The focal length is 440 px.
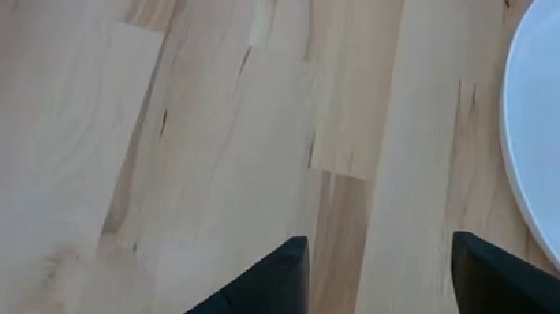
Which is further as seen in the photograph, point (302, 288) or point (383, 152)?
point (383, 152)

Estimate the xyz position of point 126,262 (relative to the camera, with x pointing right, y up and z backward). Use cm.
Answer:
(-7.3, -5.1, -22.1)

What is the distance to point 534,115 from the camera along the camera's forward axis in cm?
26.6

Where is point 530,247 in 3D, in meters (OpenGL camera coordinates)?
(0.150, -0.054, -0.245)

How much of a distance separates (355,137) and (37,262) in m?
0.170

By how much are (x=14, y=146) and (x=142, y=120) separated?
5.9cm

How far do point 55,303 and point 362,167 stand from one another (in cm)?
16.5

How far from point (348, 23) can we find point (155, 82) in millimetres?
119

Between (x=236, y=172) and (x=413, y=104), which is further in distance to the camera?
(x=413, y=104)

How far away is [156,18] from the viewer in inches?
10.17

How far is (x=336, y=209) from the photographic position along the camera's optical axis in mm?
239

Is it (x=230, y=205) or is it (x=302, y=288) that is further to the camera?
(x=230, y=205)

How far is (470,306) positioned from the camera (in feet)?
0.292

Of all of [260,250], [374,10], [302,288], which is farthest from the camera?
[374,10]

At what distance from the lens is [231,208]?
0.234 metres

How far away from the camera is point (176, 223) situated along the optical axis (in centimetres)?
22.9

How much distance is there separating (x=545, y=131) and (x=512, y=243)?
0.254ft

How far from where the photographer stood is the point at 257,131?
247 millimetres

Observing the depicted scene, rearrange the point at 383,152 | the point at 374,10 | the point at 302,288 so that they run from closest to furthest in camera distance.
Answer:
the point at 302,288 < the point at 383,152 < the point at 374,10

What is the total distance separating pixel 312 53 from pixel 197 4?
0.231 feet

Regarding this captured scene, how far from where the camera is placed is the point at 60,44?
24.8 cm

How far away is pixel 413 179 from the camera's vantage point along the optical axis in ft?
0.817

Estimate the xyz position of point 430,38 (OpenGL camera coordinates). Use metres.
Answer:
(0.097, 0.076, -0.276)
